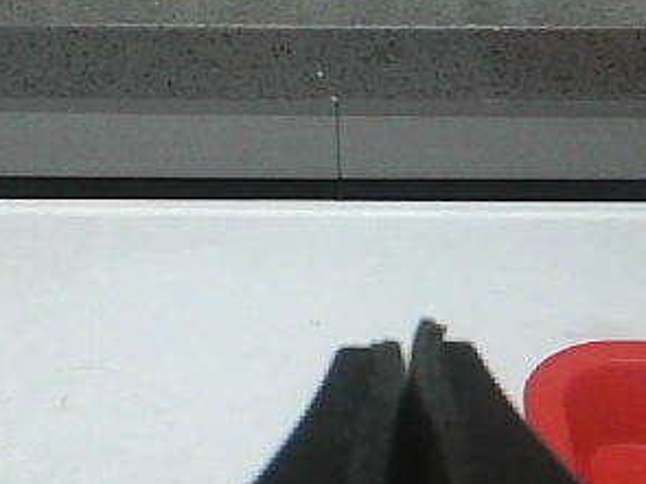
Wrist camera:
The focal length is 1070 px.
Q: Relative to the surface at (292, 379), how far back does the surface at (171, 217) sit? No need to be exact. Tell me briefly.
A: My estimate is 13 cm.
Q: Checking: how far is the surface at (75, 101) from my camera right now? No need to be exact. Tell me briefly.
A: It's roughly 56 cm from the lens.
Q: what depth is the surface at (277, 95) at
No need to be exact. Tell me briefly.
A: 55 cm, roughly.
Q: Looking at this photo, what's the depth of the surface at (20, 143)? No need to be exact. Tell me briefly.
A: That's 58 cm.
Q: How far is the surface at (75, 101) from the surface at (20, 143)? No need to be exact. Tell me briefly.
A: That's roughly 4 cm.
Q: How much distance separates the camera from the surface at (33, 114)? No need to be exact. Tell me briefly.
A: Roughly 57 cm from the viewpoint.
